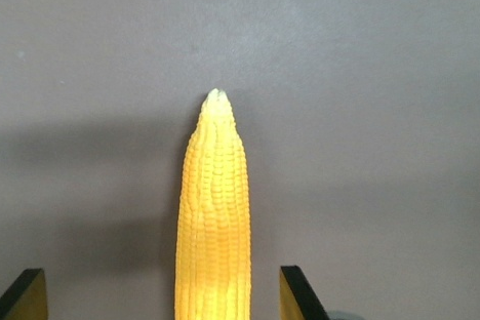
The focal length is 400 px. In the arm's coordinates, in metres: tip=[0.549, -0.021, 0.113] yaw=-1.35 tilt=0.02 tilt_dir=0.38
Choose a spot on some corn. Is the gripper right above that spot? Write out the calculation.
Corn: pixel (213, 239)
Spot straight below the gripper: (173, 196)
Offset right in the picture: about 0.025 m
Offset up in the picture: about -0.013 m
Picture right, in the arm's axes = (cos(yaw), sin(yaw)) = (cos(-1.35), sin(-1.35)) = (0.219, -0.976)
Picture up, in the arm's axes = (-sin(yaw), cos(yaw)) = (0.976, 0.219)
Move = offset right * picture right + offset up * picture up = 0.025 * (0.219, -0.976) + (-0.013) * (0.976, 0.219) = (-0.007, -0.027) m
Target = tip + move = (0.549, -0.021) + (-0.007, -0.027) = (0.542, -0.048) m
Distance to move = sqrt((-0.007)^2 + (-0.027)^2) = 0.028 m
Lined up (within 0.02 m)? 0.028 >= 0.02, so no
